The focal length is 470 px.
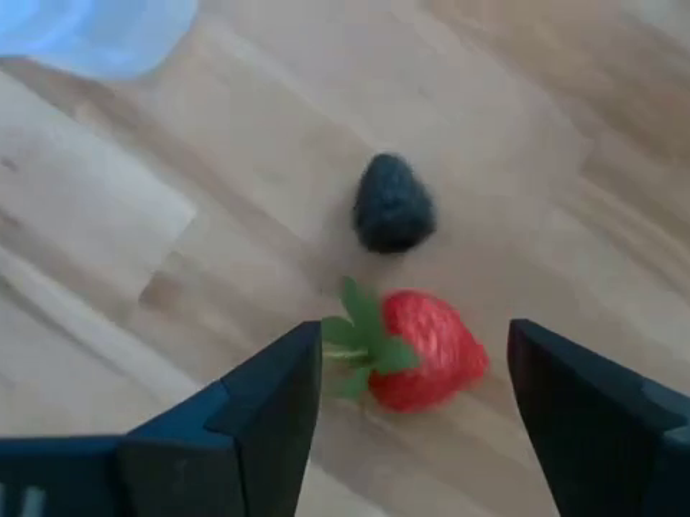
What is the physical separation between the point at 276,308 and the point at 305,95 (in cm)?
6.7

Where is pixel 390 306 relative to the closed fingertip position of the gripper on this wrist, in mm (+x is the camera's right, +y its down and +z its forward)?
(-5, -5, 27)

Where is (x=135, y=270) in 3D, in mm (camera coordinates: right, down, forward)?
(-65, 4, 151)

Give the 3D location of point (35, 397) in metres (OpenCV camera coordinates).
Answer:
(-0.097, 0.044, 0.153)

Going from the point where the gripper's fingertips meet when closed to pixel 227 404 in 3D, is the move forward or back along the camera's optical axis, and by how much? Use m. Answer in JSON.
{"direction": "back", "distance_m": 0.041}

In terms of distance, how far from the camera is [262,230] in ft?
0.49

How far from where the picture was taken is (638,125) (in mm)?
139

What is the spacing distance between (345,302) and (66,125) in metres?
0.10

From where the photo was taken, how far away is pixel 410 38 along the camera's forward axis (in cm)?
14.5

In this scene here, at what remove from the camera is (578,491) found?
0.244 feet

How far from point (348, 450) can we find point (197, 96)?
0.12 meters

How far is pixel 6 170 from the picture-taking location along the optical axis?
155mm

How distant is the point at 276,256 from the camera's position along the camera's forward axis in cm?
14.8

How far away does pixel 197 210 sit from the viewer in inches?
5.90

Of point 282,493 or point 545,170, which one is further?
point 545,170

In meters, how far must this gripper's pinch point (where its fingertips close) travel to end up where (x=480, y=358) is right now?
0.04

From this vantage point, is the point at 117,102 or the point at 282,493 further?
the point at 117,102

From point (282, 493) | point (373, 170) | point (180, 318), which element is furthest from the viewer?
point (180, 318)

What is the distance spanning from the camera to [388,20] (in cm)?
14.5

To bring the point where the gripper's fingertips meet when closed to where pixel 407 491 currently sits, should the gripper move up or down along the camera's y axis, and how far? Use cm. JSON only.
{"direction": "down", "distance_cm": 5.4}

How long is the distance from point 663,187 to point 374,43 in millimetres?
101

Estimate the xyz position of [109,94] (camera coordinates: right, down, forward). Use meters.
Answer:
(-0.074, -0.052, 0.153)

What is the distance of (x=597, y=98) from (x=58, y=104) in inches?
6.70

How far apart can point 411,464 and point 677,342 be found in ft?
0.30

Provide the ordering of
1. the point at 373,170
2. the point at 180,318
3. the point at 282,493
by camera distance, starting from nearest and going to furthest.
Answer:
the point at 282,493 < the point at 373,170 < the point at 180,318

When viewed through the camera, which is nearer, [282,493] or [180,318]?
[282,493]

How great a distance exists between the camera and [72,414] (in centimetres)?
15.3
